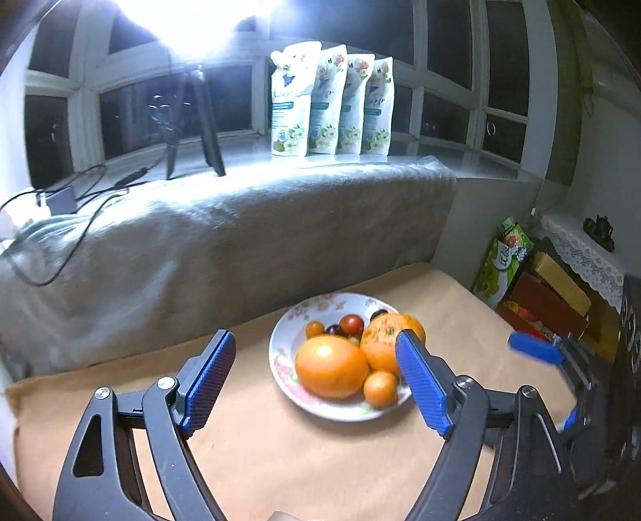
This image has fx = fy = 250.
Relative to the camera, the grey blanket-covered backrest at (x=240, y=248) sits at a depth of 25.0 cm.
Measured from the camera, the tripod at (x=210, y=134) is 26.8 cm away.
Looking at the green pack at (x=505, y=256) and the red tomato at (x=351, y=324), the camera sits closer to the red tomato.
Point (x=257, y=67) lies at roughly 70.9 cm from the camera.
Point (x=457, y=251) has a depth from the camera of 52.1 cm.
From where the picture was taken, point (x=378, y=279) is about 39.5 cm away.
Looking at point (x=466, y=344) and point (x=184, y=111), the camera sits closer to point (x=184, y=111).
